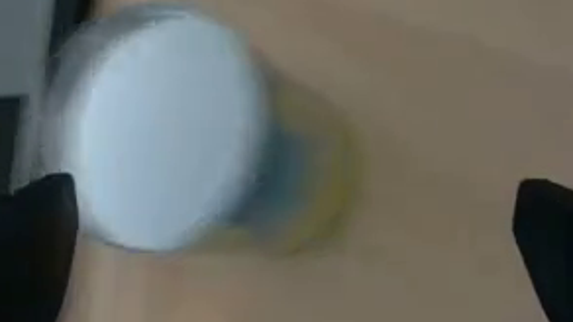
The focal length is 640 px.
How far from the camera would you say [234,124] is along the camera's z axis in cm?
14.1

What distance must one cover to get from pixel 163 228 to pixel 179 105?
0.028m

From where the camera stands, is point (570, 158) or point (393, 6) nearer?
point (570, 158)

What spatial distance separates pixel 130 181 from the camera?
5.82 inches

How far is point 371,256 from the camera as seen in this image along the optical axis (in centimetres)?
22.6

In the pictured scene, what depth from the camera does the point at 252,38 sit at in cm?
25.3

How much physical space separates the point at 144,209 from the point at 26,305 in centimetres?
6.0

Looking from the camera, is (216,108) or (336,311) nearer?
(216,108)

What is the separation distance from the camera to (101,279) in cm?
31.3

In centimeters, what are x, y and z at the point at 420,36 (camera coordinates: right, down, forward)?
(4.8, -4.5, 22.9)

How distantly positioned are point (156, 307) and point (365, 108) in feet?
0.463

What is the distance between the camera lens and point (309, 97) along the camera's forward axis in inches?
9.48

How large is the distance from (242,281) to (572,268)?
159 mm

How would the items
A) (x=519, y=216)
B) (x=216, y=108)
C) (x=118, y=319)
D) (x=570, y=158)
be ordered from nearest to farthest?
(x=519, y=216) < (x=216, y=108) < (x=570, y=158) < (x=118, y=319)

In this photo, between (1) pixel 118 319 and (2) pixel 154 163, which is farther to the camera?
(1) pixel 118 319

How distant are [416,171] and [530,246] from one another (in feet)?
0.381

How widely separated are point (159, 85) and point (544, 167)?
13.0 cm

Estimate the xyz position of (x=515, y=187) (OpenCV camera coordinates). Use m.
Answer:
(0.074, 0.008, 0.212)

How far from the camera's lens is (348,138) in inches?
9.20

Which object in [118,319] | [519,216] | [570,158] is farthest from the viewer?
[118,319]

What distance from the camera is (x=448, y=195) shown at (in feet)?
0.720

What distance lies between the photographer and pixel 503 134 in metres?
0.216

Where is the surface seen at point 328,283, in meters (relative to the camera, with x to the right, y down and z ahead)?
(0.014, 0.043, 0.230)
